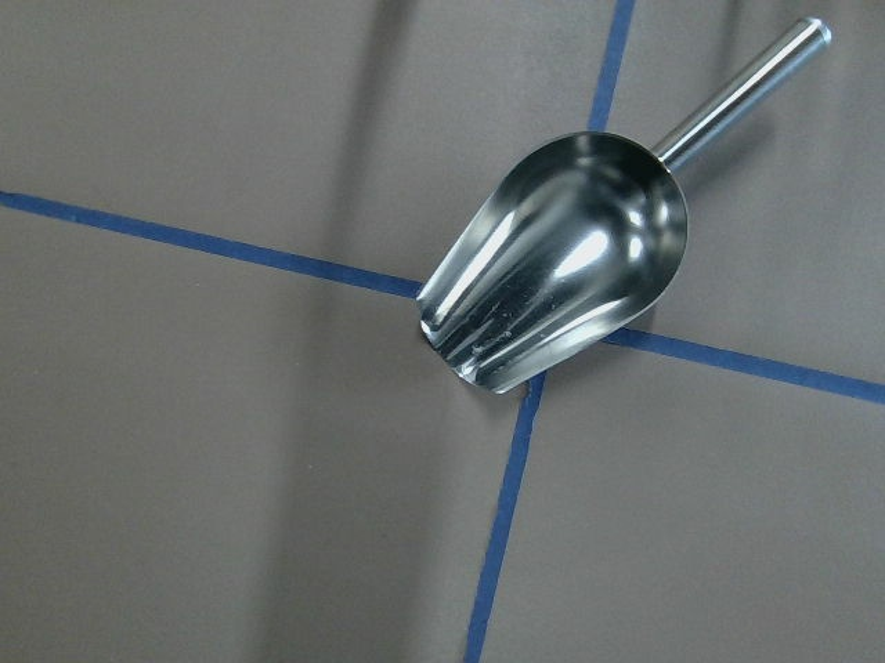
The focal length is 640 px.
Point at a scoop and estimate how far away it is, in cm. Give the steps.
Location: (573, 247)
Opposite edges: (575, 133), (685, 243)
Size in the image = √((685 - 575)² + (243 - 133)²) = 156 px
Actual size ≈ 7.6 cm
Distance = focal length × actual size / size in the image = 640 × 7.6 / 156 = 31.2 cm
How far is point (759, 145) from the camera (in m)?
0.346
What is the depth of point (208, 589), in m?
0.364
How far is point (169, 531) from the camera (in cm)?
36.7
